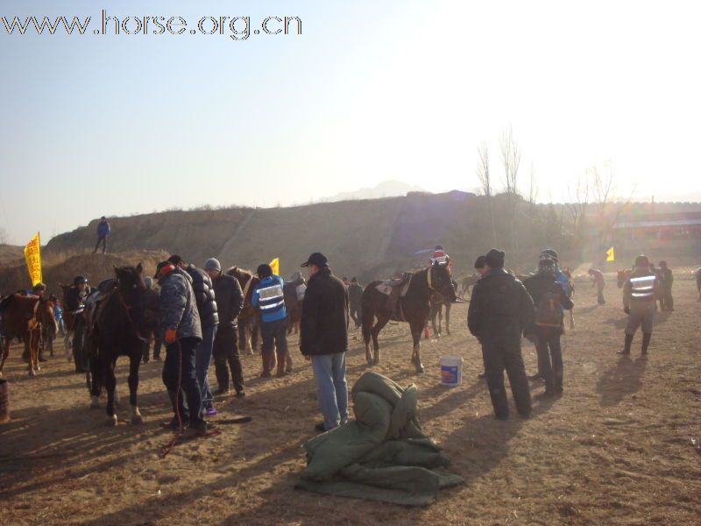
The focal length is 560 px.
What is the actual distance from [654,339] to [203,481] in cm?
1111

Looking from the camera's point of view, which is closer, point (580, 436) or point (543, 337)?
point (580, 436)

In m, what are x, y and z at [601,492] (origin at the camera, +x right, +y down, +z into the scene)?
(2.13, 1.95, 4.78)

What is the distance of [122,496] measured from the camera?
198 inches

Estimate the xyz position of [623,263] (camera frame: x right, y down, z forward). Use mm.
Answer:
(22083, 35, 45531)

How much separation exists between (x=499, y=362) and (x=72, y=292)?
899 centimetres

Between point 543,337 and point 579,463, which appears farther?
point 543,337

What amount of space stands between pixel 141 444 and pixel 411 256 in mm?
36056

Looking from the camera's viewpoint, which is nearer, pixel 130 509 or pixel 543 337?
pixel 130 509

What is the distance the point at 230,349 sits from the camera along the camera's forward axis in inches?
335

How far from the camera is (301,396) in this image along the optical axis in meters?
8.66

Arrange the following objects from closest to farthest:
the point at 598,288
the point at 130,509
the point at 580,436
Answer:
the point at 130,509 < the point at 580,436 < the point at 598,288

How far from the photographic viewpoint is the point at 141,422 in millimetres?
7305

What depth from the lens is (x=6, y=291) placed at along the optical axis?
29.4m

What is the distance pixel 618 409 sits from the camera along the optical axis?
23.8 feet

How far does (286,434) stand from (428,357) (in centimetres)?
556

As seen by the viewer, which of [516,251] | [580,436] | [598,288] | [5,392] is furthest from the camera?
[516,251]

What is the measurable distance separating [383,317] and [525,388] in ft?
14.5

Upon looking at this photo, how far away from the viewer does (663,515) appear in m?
4.32

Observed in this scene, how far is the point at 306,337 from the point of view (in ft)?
21.2

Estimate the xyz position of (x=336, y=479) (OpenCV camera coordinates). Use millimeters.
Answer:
(-122, 1948, 5055)

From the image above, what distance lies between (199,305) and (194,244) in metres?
46.7

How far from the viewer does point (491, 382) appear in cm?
714
